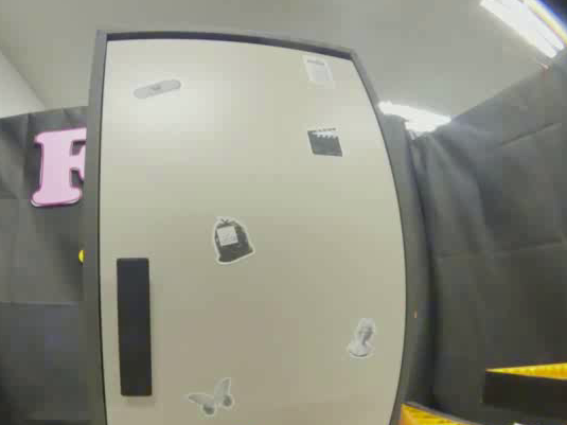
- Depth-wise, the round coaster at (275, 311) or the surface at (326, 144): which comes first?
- No round coaster in this image.
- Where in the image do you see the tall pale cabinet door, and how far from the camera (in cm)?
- (252, 280), 38 cm
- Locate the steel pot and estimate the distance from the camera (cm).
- Steel pot not found.
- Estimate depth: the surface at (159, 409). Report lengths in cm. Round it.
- About 30 cm.
